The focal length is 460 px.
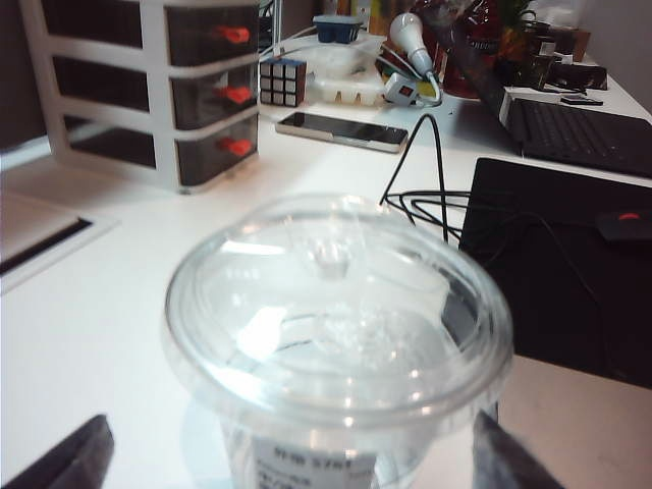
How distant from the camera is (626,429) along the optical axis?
0.202 m

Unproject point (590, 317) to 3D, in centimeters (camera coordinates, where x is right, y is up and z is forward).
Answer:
(16.3, -4.6, 29.7)

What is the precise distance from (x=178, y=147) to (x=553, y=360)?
32.3 cm

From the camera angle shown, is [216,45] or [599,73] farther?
[599,73]

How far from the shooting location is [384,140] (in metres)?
0.570

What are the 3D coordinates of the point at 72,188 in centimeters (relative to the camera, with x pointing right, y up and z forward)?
(-22.7, 4.9, 40.3)

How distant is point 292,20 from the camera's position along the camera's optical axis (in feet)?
2.875

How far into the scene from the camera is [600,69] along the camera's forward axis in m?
1.094

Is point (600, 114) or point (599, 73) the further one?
point (599, 73)

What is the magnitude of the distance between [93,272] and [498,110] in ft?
1.734

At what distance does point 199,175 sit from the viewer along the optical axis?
1.357 feet

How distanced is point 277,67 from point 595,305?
541 millimetres

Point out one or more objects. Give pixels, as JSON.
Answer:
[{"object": "coffee cup", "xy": [336, 317]}]

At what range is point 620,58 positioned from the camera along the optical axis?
6.010 ft

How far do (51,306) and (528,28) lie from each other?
40.07 inches

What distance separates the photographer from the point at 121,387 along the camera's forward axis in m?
0.225

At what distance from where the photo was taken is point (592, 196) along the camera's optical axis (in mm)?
480

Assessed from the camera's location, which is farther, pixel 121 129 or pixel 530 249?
pixel 121 129
